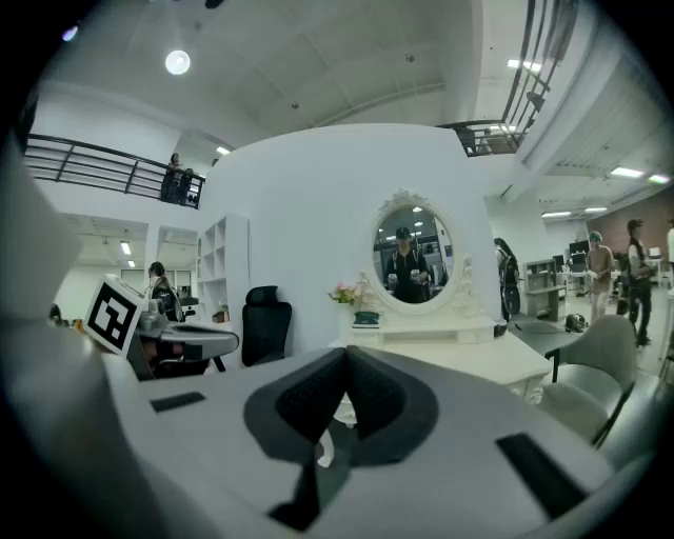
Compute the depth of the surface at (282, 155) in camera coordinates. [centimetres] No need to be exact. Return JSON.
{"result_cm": 145}

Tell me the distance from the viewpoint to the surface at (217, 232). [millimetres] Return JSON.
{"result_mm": 1554}

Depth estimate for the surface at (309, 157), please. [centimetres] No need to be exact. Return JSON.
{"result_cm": 126}

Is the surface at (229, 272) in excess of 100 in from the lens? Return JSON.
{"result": false}

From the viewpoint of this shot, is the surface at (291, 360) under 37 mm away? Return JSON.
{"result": false}

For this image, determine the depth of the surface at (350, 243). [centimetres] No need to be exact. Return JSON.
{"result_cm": 103}

